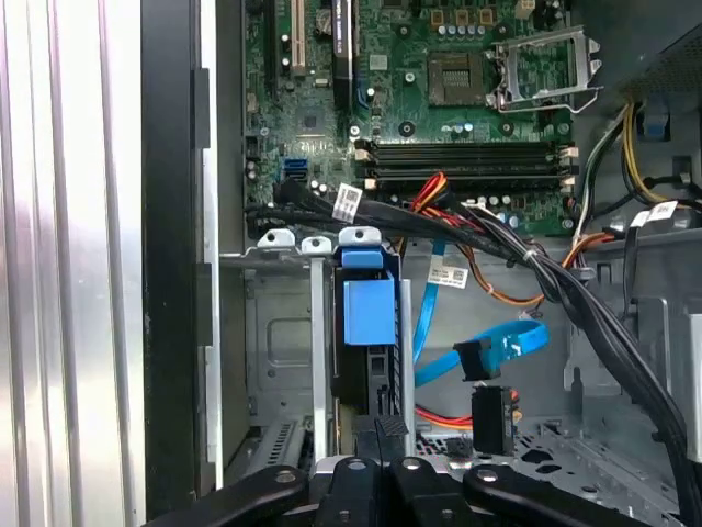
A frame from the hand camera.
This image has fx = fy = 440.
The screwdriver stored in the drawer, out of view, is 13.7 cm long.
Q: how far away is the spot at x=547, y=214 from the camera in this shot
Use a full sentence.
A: From where the picture was taken, the spot at x=547, y=214 is about 324 millimetres away.
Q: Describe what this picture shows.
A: The picture looks into an open metal computer case with a green circuit board, bundles of cables and blue plastic parts, with a black gripper at the bottom edge.
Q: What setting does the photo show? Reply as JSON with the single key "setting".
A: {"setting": "inside of an open computer case"}
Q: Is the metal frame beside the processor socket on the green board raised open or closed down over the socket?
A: Raised open
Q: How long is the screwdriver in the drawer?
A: The screwdriver in the drawer is 13.7 cm long.
